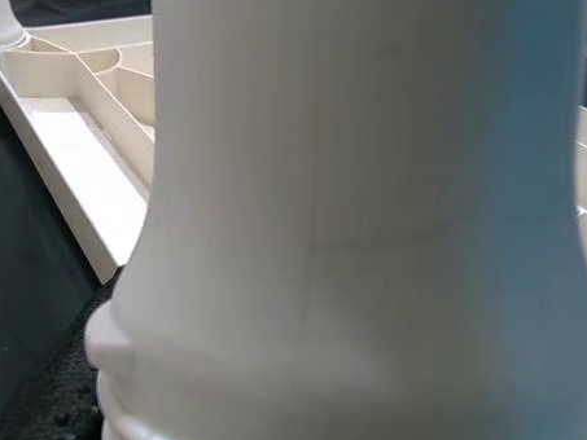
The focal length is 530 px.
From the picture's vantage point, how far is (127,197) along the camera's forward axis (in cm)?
26.4

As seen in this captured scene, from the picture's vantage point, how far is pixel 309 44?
0.054 m

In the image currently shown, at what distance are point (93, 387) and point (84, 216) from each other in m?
0.184

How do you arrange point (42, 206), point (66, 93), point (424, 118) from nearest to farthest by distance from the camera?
point (424, 118)
point (42, 206)
point (66, 93)

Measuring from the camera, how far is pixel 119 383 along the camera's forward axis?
61 mm

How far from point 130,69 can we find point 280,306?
0.324 meters

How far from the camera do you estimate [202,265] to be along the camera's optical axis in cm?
6.1

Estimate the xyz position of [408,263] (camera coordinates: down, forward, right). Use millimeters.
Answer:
(5, 56, 12)

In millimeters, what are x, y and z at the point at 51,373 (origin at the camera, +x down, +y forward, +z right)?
(19, 66, -31)

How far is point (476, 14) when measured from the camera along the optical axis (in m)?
0.050

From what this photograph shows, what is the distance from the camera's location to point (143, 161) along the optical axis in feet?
0.926

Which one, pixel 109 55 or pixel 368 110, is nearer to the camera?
pixel 368 110

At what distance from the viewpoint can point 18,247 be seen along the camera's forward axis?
9.41 inches

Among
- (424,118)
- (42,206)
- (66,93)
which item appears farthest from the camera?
(66,93)

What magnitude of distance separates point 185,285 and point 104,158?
0.249 m

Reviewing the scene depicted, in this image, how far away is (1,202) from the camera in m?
0.260

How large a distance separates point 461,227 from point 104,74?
324mm

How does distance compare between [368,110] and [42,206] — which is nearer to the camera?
[368,110]

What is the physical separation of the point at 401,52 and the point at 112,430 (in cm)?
5.2

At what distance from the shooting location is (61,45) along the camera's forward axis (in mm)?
353

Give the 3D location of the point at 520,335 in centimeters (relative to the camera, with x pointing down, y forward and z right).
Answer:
(1.3, 5.8, 2.5)

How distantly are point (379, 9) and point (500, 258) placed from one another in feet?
0.096

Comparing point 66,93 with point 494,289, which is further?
point 66,93
